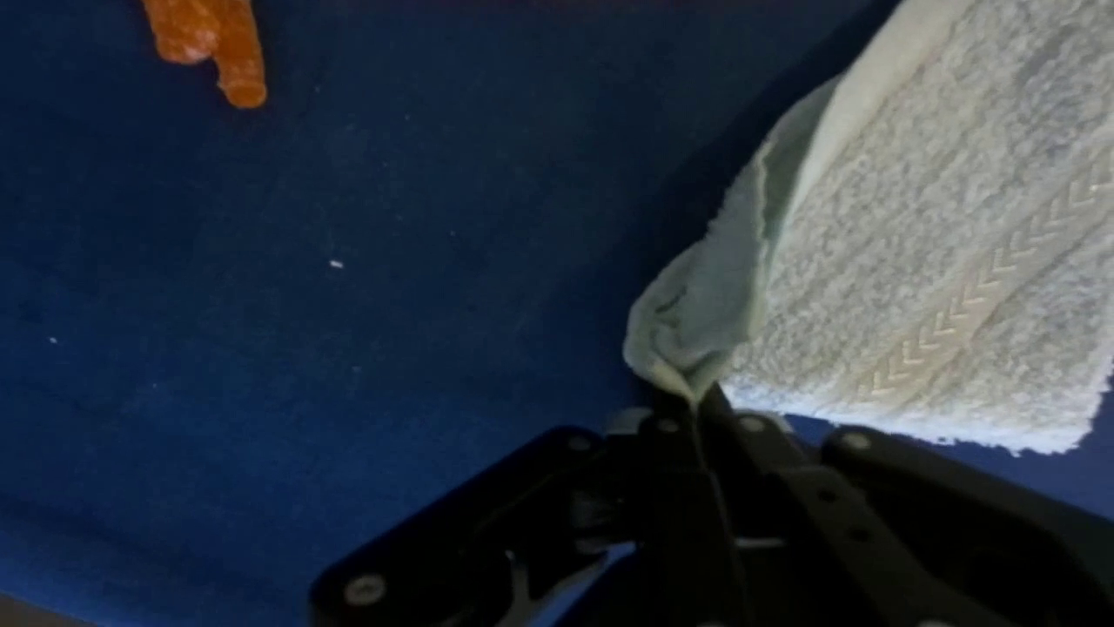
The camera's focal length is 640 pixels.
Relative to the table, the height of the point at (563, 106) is 0 cm.
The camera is 16 cm above the table.
